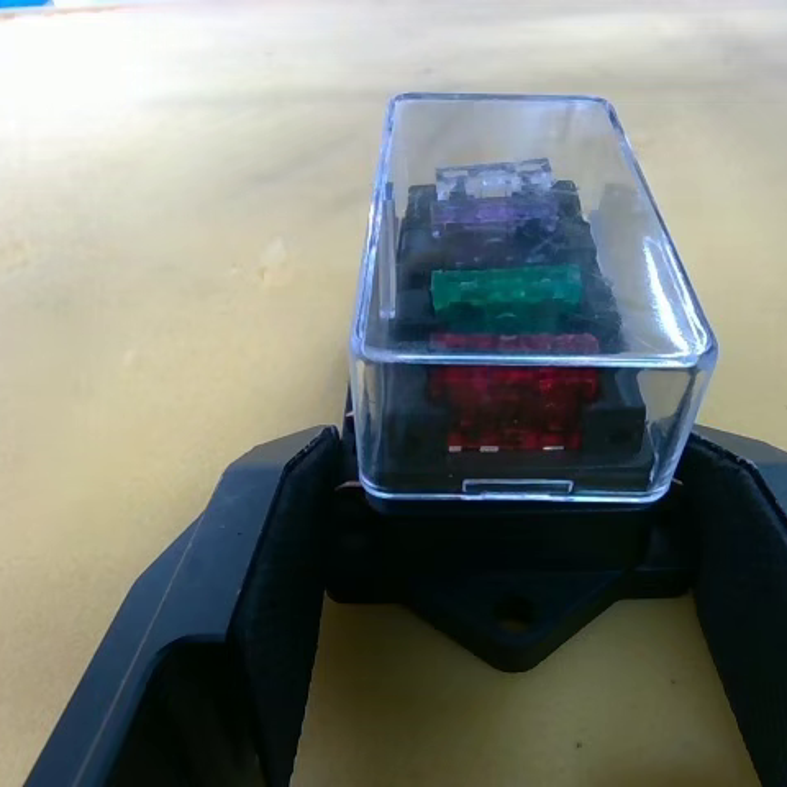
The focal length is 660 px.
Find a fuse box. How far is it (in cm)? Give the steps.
Location: (509, 477)
Edges: (356, 301), (699, 301)
Apparent span = 699 - 356 = 343 px
Physical span ~ 4.2 cm
Depth = focal length * physical span / apparent span = 660 * 4.2 / 343 = 8.1 cm
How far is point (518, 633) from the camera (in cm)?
8.4
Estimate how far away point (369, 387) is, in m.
0.075
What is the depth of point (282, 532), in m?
0.069
